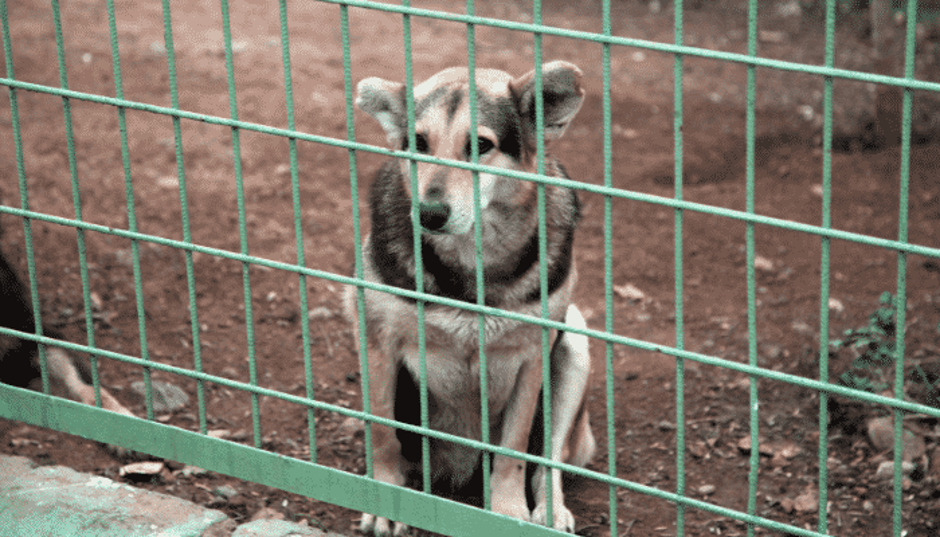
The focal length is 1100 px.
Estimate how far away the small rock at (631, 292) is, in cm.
493.8
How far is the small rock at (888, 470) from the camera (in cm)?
353.3
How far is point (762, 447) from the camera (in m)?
3.78
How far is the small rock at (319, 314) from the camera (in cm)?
469.9
